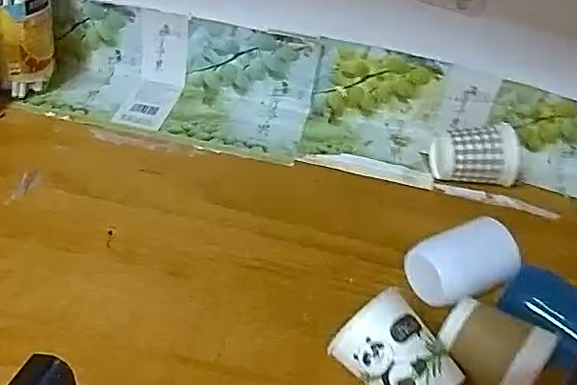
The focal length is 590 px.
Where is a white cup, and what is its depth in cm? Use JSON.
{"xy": [474, 257], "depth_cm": 48.9}
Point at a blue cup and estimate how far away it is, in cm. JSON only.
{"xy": [538, 295], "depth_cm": 46.3}
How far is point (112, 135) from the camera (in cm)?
60.7
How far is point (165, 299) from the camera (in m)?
0.462
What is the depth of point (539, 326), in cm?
45.4
